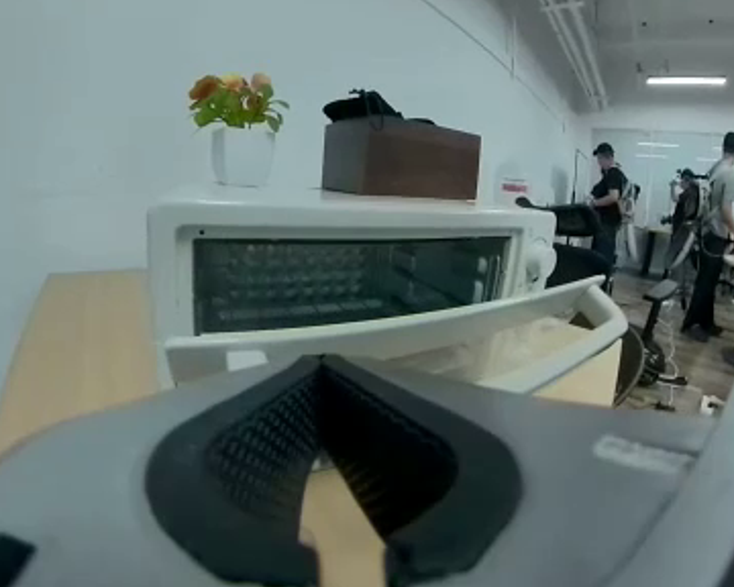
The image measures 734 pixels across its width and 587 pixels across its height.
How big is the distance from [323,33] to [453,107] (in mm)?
1056

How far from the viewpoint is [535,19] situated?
2448 millimetres

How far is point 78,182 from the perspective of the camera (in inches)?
22.44

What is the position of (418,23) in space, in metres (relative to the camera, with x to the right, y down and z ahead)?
(0.350, -1.429, 1.268)

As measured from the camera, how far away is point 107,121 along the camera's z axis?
56.0 centimetres

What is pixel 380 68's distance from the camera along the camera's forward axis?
1.179 m

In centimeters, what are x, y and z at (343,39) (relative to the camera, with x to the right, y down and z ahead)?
(-6.3, -104.2, 99.3)

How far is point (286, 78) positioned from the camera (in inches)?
35.08

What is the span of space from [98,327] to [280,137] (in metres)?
0.842

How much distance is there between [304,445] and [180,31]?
3.547ft

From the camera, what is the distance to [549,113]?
10.344 feet

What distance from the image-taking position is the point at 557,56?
3160 mm

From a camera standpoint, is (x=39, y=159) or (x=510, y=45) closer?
(x=39, y=159)

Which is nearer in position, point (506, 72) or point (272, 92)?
point (272, 92)

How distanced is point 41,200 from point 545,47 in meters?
4.695

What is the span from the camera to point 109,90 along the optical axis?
20.78 inches

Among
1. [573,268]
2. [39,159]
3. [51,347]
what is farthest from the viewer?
[573,268]

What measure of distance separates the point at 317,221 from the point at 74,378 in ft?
1.390

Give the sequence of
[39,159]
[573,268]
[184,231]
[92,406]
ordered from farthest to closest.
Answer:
[573,268], [39,159], [92,406], [184,231]

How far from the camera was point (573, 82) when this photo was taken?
150.32 inches

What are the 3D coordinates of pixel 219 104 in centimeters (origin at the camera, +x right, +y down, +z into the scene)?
(-16.4, -20.7, 27.3)

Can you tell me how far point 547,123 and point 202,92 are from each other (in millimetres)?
4152

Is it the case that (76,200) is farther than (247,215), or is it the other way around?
(76,200)
